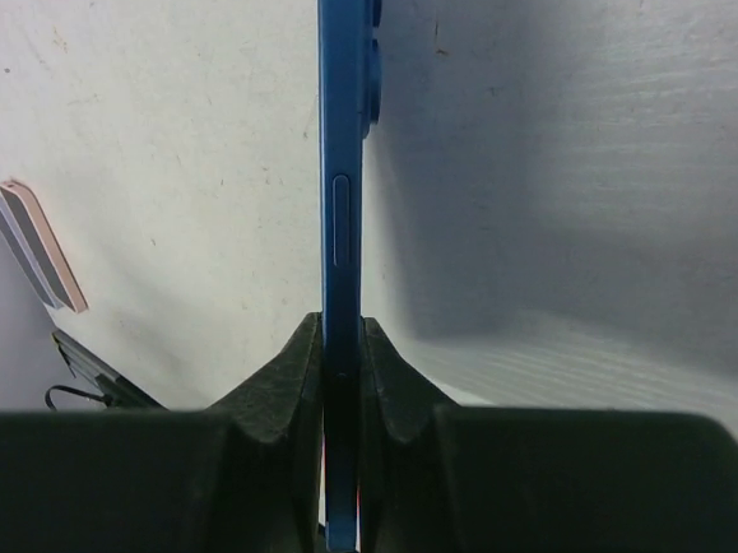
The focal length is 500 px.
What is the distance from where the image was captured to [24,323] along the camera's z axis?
2.550 feet

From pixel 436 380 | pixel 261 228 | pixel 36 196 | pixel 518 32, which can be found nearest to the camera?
pixel 518 32

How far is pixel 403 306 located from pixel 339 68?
11.7cm

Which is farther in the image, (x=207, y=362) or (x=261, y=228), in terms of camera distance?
(x=207, y=362)

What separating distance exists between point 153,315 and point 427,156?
0.323 m

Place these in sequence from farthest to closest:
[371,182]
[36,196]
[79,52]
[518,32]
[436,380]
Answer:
[36,196] > [79,52] > [436,380] > [371,182] > [518,32]

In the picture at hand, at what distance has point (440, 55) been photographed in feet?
0.419

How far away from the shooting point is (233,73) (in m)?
0.185

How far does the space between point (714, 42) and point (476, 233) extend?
72 millimetres

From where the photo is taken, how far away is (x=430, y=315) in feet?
0.589

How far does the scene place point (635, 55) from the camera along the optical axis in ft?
0.330

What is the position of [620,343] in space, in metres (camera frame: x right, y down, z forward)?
(0.067, 0.018, 0.135)

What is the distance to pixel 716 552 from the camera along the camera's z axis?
0.030 metres

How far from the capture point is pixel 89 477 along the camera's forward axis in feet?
0.101

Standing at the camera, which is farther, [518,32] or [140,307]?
[140,307]

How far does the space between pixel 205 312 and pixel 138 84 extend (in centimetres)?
14.3

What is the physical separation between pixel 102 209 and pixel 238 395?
0.331m

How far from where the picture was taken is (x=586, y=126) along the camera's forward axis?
11.4 centimetres

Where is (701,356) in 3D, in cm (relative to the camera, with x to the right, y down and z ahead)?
(8.0, 1.9, 12.2)

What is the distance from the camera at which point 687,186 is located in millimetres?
106

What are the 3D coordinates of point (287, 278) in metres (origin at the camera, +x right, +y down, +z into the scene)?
(-0.038, 0.001, 0.232)

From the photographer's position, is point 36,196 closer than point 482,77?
No

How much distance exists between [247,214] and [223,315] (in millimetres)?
97
